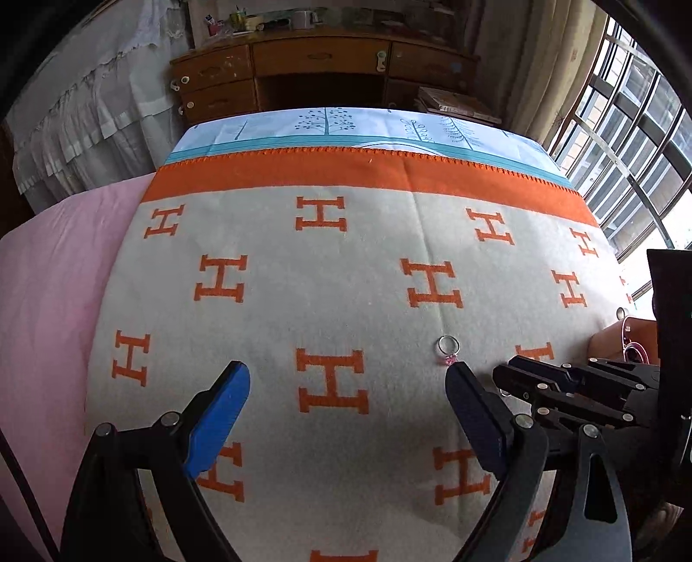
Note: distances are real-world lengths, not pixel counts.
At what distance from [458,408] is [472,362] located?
3.72 inches

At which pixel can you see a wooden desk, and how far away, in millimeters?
[320, 74], 755 millimeters

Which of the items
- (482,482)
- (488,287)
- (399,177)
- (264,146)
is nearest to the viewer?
(482,482)

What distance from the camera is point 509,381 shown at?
149 mm

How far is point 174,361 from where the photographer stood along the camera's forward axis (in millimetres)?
172

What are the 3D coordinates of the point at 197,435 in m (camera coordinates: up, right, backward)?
(-0.046, -0.047, -0.067)

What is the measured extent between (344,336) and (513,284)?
164mm

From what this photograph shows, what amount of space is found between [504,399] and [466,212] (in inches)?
7.35

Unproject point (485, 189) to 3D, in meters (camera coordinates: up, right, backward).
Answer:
(0.126, 0.169, -0.271)

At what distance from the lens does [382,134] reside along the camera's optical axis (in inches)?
12.40

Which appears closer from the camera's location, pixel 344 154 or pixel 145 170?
pixel 344 154

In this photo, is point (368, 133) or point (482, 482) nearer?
point (482, 482)

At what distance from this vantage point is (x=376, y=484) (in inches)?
5.54

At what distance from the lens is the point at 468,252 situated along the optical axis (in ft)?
0.740

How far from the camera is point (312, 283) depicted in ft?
0.674

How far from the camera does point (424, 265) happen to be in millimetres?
217

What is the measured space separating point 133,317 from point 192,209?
0.129 meters

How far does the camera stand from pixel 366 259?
21.7 cm
